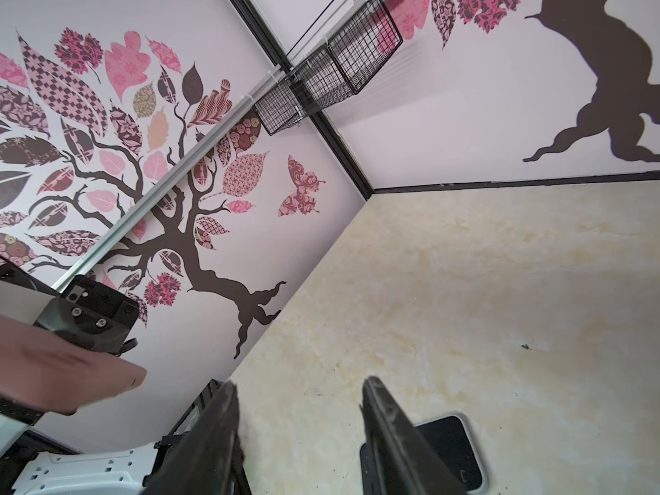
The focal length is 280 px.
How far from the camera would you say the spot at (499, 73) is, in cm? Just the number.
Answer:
50.0
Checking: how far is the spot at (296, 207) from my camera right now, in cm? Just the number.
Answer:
85.5
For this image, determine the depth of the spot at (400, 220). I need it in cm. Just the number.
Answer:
73.4
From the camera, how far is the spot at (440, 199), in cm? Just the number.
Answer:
69.5
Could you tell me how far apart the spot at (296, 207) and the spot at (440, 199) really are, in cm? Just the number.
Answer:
40.3
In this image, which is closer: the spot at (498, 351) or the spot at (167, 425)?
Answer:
spot at (498, 351)
